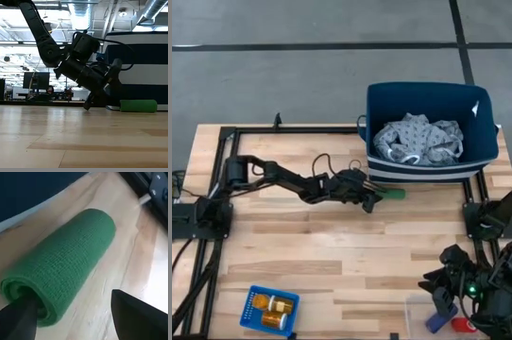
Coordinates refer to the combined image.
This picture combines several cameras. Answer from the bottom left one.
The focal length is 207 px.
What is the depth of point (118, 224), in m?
0.244
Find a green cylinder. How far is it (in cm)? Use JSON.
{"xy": [60, 264], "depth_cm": 11.2}
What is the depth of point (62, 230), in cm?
13.9
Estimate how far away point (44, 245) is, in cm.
12.2
